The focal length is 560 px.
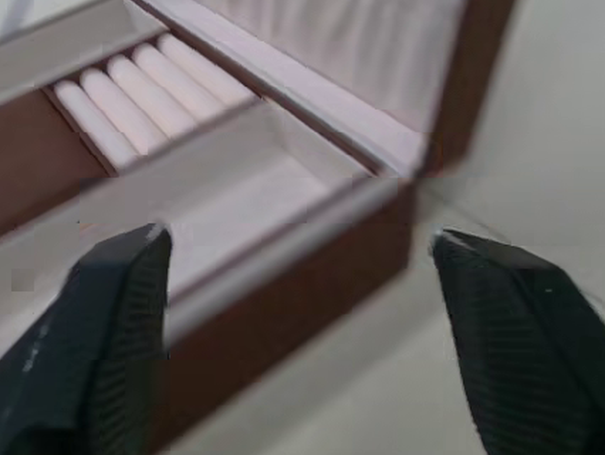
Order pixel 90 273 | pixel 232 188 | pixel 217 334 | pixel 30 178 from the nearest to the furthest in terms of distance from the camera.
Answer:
pixel 90 273 < pixel 217 334 < pixel 30 178 < pixel 232 188

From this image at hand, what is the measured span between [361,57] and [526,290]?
16.4 cm

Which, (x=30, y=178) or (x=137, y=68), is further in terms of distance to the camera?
(x=137, y=68)

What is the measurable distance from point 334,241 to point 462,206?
0.096 m

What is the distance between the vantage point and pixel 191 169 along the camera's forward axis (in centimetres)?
21.7

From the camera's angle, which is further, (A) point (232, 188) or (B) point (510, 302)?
(A) point (232, 188)

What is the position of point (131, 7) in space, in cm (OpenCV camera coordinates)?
(-10.0, -12.8, 31.1)

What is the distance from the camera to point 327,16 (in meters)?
0.228

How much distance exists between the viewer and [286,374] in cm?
20.9

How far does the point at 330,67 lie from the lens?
0.239m

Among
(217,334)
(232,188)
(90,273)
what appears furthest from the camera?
(232,188)

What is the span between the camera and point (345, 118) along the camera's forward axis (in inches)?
8.69

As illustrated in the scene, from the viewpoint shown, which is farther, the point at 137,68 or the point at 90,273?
the point at 137,68

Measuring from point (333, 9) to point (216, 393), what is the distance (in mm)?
155

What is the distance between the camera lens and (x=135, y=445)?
0.075 metres

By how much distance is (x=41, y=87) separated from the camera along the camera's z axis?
0.248 metres

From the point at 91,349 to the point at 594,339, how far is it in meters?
0.059

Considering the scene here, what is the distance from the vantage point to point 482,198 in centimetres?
25.9

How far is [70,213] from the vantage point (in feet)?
0.639

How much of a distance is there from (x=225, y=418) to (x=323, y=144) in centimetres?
10.8

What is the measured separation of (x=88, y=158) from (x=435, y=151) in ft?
0.427

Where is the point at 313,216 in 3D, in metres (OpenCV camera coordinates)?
(0.003, -0.004, 0.185)

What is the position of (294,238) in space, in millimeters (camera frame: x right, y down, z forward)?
(-3, 3, 179)
